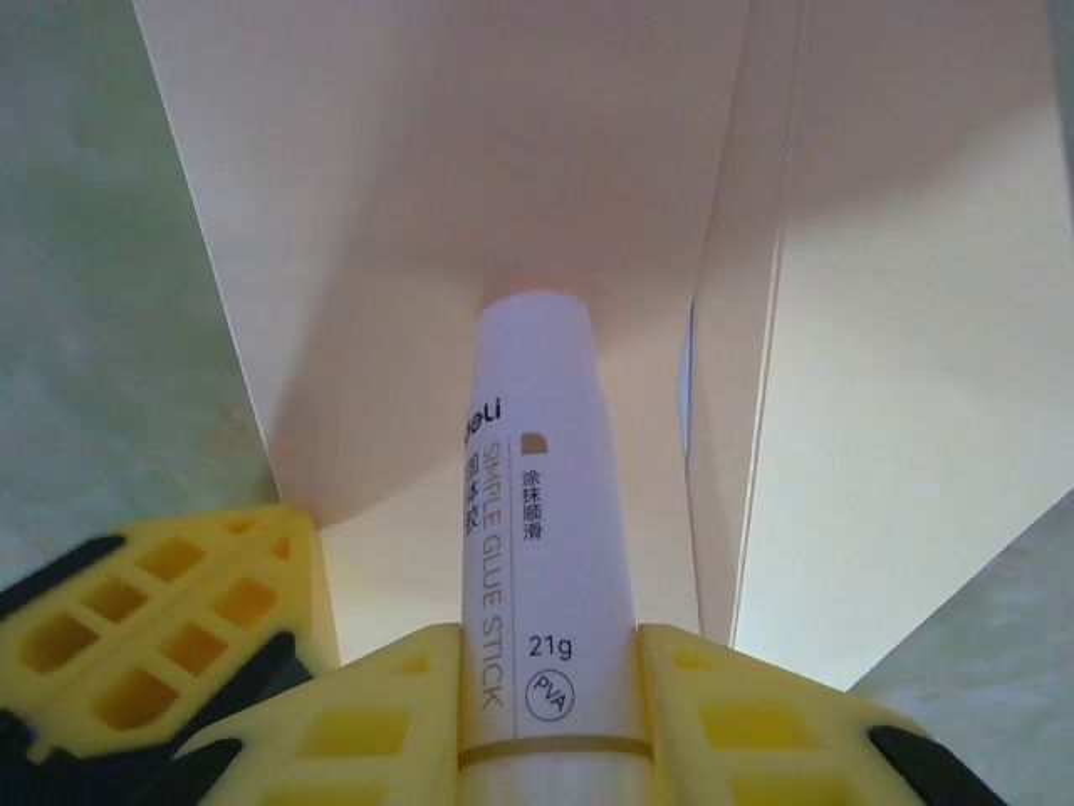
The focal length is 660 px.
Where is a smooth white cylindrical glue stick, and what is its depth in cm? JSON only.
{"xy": [554, 731], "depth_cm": 7.0}
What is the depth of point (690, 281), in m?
0.13
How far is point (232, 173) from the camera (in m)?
0.12
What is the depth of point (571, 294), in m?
0.13
